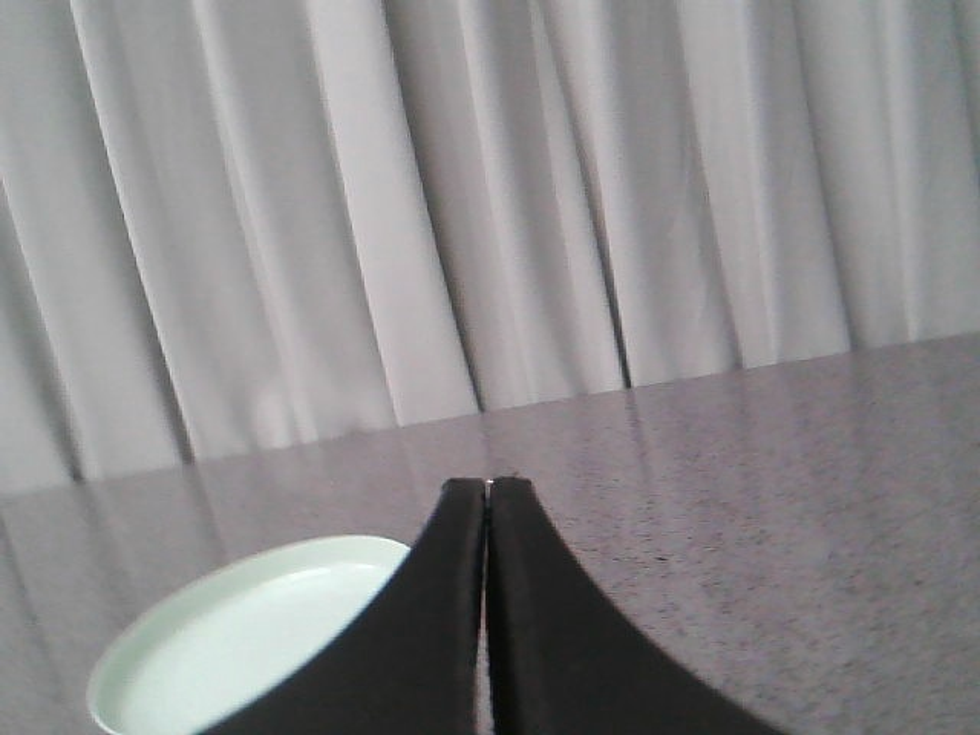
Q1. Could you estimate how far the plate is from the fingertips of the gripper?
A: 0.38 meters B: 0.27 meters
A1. A: 0.38 meters

